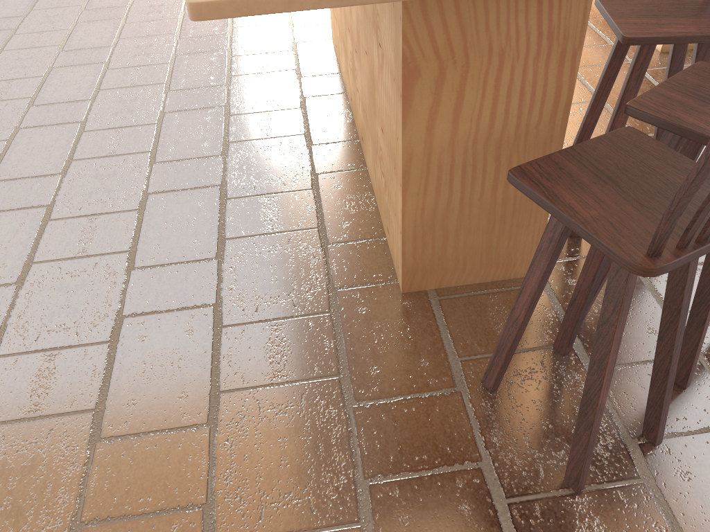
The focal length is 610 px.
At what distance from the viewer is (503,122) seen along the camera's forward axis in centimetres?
193

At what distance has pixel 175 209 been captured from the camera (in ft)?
9.36

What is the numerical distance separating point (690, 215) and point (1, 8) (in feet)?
18.3

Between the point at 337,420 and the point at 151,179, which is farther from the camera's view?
the point at 151,179

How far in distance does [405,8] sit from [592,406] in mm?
1155

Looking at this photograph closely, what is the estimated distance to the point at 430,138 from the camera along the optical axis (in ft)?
6.33

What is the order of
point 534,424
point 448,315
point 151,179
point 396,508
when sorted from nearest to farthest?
point 396,508, point 534,424, point 448,315, point 151,179

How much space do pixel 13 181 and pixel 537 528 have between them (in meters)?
2.87

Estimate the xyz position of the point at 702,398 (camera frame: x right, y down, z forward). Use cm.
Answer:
(111, 42, 195)

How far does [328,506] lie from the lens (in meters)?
1.75

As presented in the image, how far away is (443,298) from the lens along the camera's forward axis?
2.34m

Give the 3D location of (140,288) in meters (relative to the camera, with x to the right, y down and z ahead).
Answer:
(-0.86, 0.09, 2.47)

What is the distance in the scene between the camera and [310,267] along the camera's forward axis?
8.23 feet

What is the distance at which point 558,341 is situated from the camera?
2.09 m

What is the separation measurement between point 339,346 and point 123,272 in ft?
3.29

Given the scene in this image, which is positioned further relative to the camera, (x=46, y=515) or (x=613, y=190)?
(x=46, y=515)

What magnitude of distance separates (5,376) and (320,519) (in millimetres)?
1259

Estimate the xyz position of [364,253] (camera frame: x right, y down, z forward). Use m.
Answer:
(0.04, -0.05, 2.56)

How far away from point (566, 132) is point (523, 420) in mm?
1809

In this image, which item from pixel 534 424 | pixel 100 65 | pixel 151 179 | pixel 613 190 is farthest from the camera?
pixel 100 65

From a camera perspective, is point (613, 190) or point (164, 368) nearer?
point (613, 190)

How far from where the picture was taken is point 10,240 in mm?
2742

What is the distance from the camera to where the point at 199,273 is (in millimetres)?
2514
